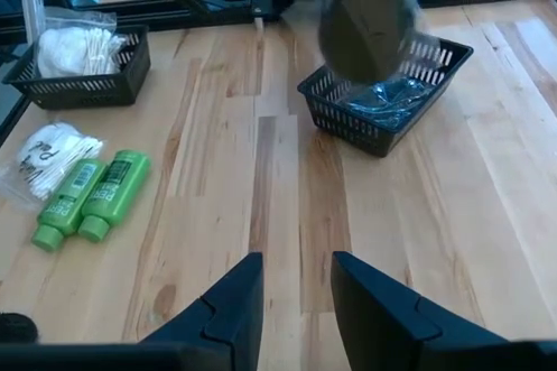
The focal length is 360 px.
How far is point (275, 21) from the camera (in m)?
0.54
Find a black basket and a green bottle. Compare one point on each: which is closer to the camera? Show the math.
Black basket: pixel (322, 87), depth ≈ 37.7 cm
Green bottle: pixel (105, 207), depth ≈ 33.0 cm
Comparison: 33.0 < 37.7
Closer: green bottle
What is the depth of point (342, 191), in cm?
34.2
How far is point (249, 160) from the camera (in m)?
0.38
